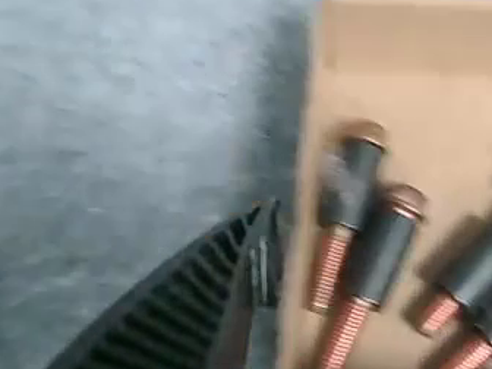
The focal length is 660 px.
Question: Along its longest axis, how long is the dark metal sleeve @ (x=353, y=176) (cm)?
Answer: 3.2

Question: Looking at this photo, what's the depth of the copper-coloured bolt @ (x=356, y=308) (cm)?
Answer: 22.9

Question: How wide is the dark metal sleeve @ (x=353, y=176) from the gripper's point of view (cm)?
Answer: 1.7

